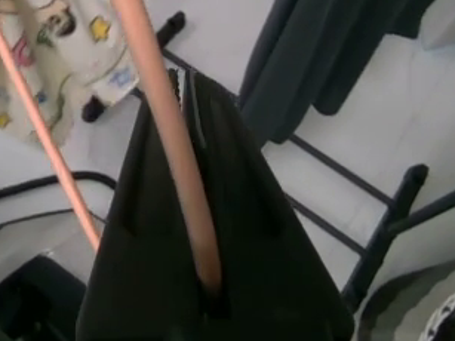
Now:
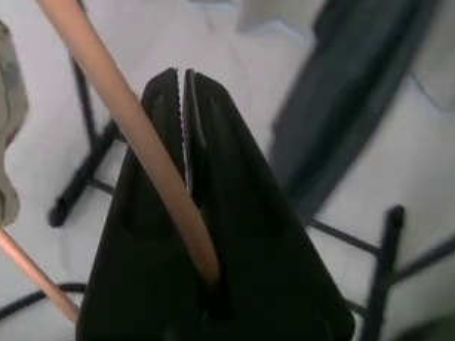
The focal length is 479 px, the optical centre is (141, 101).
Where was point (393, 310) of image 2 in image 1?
[392, 256]
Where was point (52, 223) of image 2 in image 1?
[85, 117]
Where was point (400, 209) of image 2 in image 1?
[424, 169]
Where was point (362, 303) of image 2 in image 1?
[364, 245]
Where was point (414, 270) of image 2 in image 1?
[423, 219]
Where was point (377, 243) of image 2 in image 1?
[392, 195]
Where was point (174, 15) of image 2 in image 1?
out of view
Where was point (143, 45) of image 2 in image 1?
out of view
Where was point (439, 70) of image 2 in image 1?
out of view
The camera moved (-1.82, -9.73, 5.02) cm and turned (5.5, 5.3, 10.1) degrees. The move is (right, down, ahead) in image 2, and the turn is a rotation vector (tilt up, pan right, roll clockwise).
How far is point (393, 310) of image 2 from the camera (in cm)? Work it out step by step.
Match in image 1: (392, 256)
Lens distortion: small
With the camera's turn undone = (392, 256) rotated by (-5.5, -5.3, -10.1) degrees = (371, 257)
Shift in y = 257 - 310 = -53 px
Pixels from centre = 257 - 101 = 156 px
Depth = (focal length * move down - pixels from centre * move ahead) / shift = (479 * (-9.73) - 156 * 5.02) / (-53) = (-4660.67 - 783.12) / (-53) = -5443.79 / (-53) = 102.7 cm
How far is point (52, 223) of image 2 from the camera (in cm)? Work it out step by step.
Match in image 1: (85, 117)
Lens distortion: small
With the camera's turn undone = (85, 117) rotated by (-5.5, -5.3, -10.1) degrees = (47, 178)
Shift in y = 178 - 223 = -45 px
Pixels from centre = 178 - 101 = 77 px
Depth = (focal length * move down - pixels from centre * move ahead) / shift = (479 * (-9.73) - 77 * 5.02) / (-45) = (-4660.67 - 386.54) / (-45) = -5047.21 / (-45) = 112.2 cm
